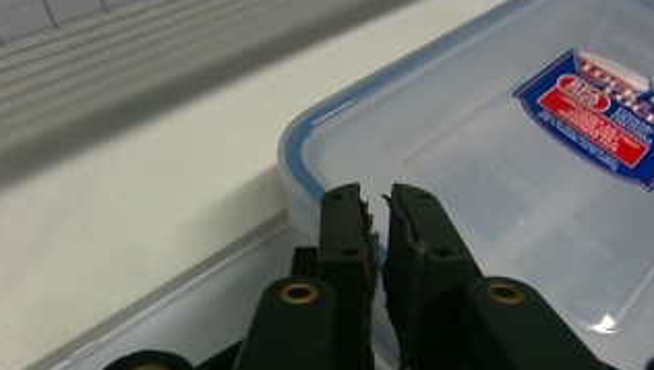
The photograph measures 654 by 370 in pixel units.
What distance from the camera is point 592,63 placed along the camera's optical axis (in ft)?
0.536

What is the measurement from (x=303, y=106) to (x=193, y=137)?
5.3cm

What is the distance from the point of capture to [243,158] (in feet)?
0.641

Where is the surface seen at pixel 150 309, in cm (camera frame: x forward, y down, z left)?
(16.2, 4.5, 6.5)

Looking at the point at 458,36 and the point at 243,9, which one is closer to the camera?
the point at 458,36

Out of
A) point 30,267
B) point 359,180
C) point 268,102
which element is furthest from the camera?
point 268,102

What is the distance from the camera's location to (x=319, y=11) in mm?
261

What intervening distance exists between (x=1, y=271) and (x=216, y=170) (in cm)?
8.4

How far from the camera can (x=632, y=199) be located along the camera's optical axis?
0.421ft

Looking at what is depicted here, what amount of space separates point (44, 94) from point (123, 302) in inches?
4.39

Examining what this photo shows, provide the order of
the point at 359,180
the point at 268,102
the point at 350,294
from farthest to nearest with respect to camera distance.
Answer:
the point at 268,102 → the point at 359,180 → the point at 350,294

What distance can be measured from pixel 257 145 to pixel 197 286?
6.6 cm

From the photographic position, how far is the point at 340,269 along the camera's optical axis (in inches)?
2.96

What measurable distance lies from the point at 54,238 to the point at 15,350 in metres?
0.041

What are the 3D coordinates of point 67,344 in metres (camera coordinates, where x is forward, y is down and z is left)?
(0.146, 0.053, 0.086)

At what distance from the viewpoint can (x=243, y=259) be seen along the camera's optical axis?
0.589 ft

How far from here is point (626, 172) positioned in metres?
0.134

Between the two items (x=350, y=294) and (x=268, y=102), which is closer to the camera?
(x=350, y=294)

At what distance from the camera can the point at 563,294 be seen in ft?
0.353

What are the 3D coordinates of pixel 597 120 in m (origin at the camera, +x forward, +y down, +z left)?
(0.145, -0.021, -0.088)

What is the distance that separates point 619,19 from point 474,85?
0.087m

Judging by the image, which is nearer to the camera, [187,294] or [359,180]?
[359,180]

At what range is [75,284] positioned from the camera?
6.18 inches
